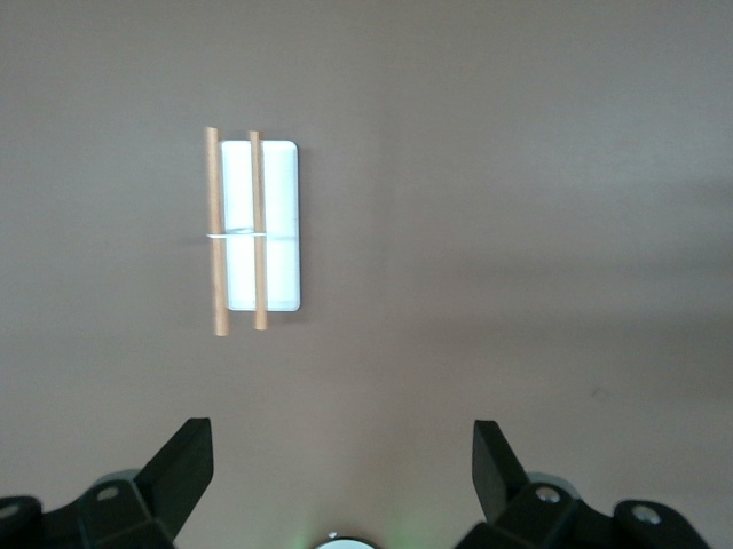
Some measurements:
Point [364, 503] or point [282, 66]: which one is nearer the camera? Point [282, 66]
How far from the camera would you say point [589, 125] is? Roughly is fine. Don't use digits. Sixty-one centimetres
How far into the scene is point [65, 268], counting from the camera? Roughly is fine. Don't use digits. Sixty-five centimetres
the depth at point [649, 40]? Roughly is fine. Don't use digits. Sixty centimetres
depth from camera for point [330, 343]
Roughly is fine. Don't use digits. Sixty-six centimetres
Find the distance between point [352, 463] and the camera. Roughly is fine. Don't use digits. Sixty-nine centimetres
how far apart point [364, 503] and point [352, 463]
Roughly is fine. Don't use digits. Seven centimetres
Compute the norm of the vector from point [65, 268] to point [282, 66]. Roughly is fine. Don't use digits. Forty-three centimetres
